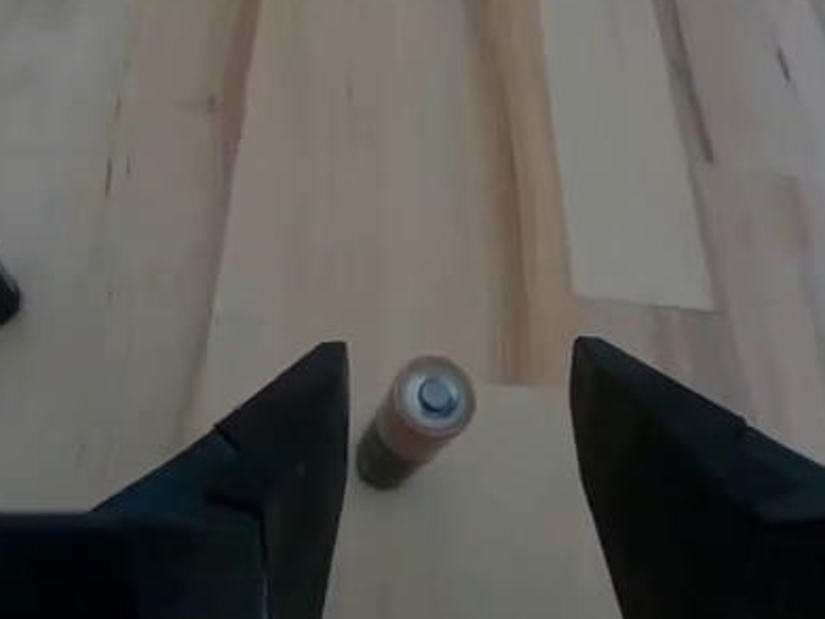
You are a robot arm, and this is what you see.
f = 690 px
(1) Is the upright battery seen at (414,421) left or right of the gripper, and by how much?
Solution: left: 5 millimetres
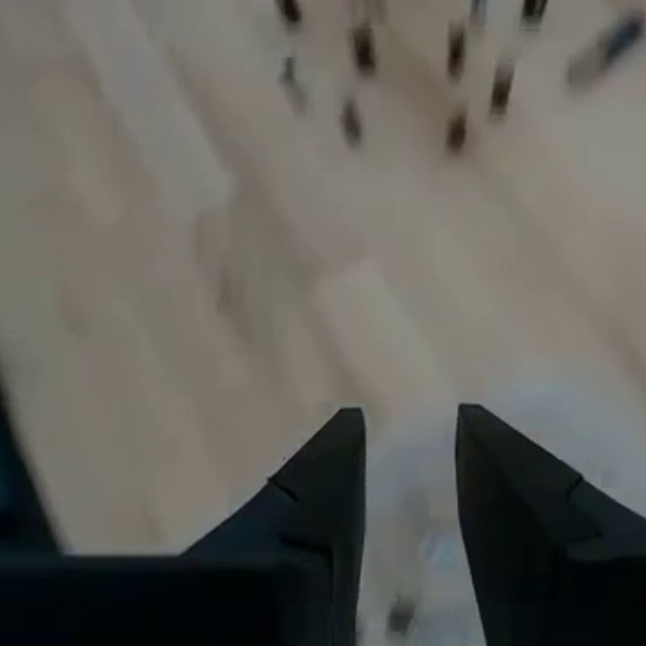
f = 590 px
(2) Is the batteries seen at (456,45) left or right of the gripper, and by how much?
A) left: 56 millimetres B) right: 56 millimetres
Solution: B
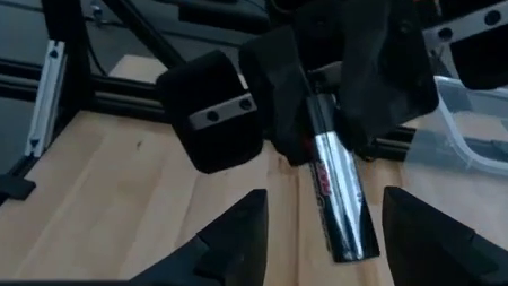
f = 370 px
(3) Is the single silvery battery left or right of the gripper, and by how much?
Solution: right: 4 millimetres
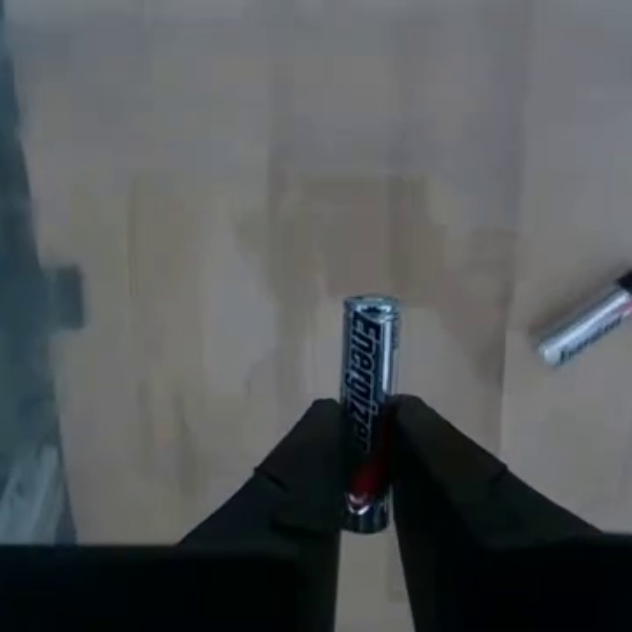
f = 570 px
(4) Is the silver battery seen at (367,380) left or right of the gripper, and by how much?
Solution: right: 1 millimetre
